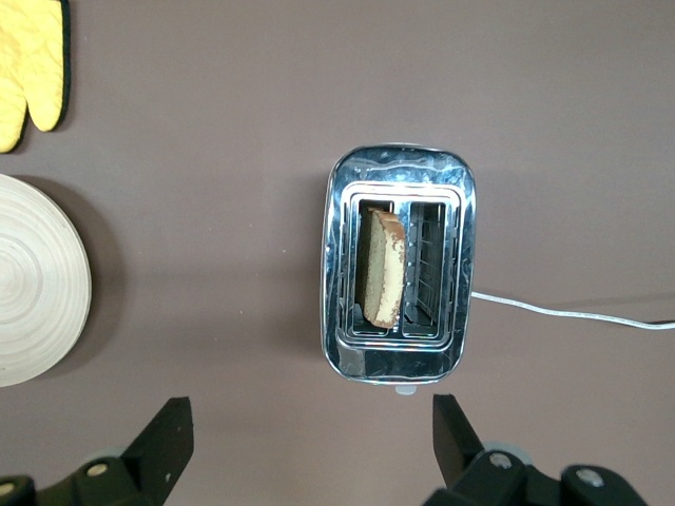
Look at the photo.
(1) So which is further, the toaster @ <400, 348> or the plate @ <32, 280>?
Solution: In this photo, of the toaster @ <400, 348> and the plate @ <32, 280>, the more distant one is the plate.
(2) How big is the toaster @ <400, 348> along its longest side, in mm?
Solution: From one end to the other, the toaster @ <400, 348> is roughly 245 mm.
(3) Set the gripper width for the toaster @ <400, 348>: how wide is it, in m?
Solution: The span of the toaster @ <400, 348> from edge to edge is 0.154 m.
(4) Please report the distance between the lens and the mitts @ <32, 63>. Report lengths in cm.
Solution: From where the picture was taken, the mitts @ <32, 63> is about 54.6 cm away.
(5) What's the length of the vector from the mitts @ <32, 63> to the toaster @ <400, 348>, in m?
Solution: A straight line from the mitts @ <32, 63> to the toaster @ <400, 348> would be 0.608 m long.
